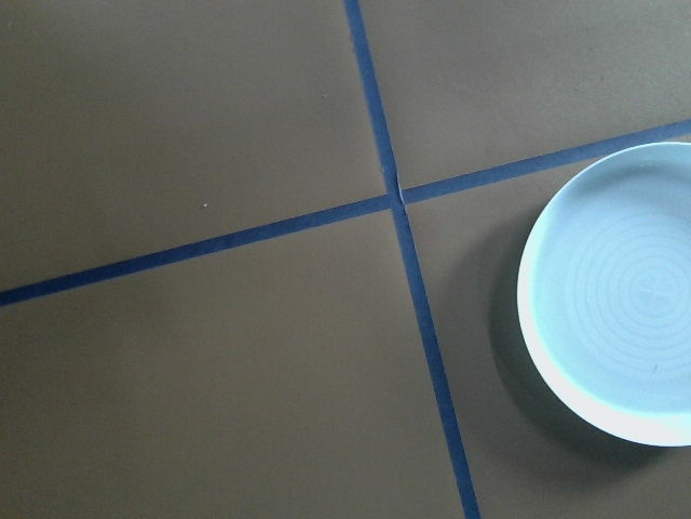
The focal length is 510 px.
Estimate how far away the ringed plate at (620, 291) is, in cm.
32.5
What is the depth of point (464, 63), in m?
0.348
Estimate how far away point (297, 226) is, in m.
0.352
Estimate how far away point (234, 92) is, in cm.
35.8
